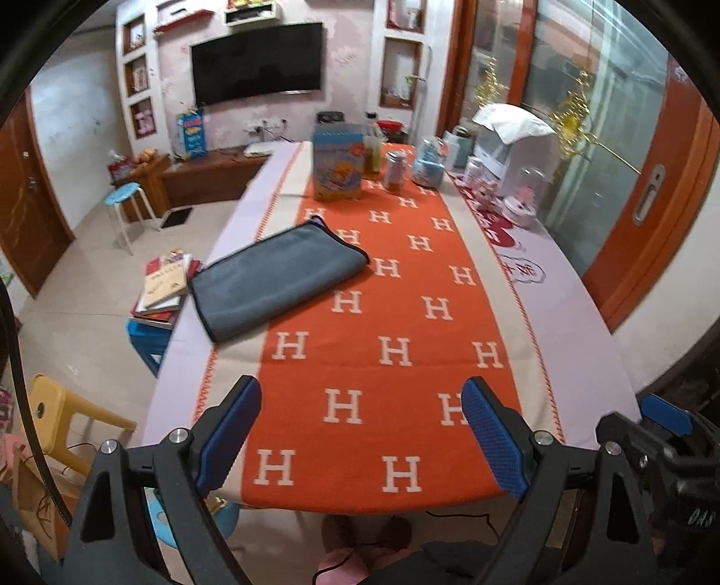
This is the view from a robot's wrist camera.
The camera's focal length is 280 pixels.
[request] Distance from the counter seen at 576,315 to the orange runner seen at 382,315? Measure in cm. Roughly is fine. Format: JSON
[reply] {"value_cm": 43}
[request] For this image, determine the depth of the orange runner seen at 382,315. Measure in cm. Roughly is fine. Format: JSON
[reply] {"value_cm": 43}
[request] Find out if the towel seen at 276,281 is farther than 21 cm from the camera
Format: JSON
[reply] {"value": true}
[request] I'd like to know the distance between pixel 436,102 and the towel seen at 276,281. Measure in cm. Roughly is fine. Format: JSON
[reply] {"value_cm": 195}
